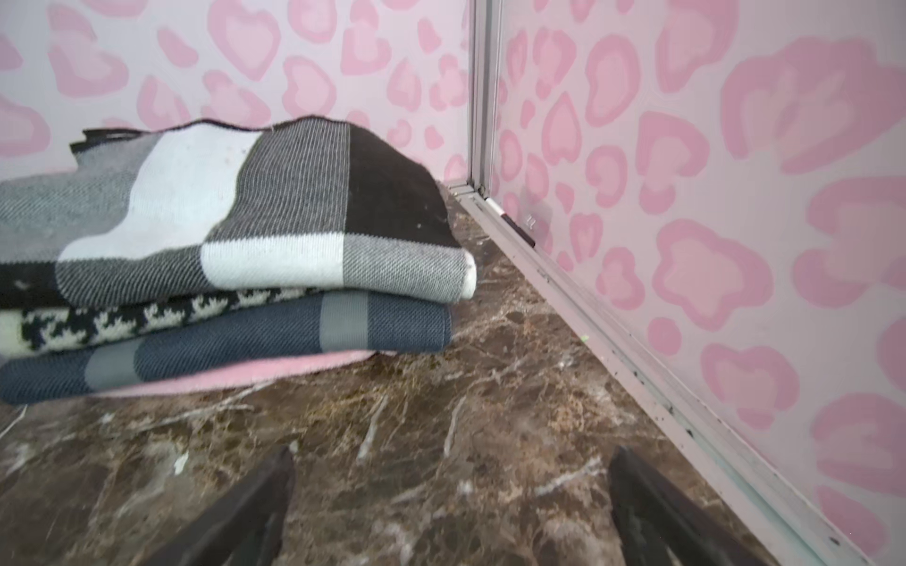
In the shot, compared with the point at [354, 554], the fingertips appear higher.
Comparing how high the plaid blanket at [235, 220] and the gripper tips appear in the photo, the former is higher.
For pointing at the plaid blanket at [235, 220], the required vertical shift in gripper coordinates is up.
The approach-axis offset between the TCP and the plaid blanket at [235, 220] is 5.1 inches.
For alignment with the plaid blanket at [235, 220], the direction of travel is left.
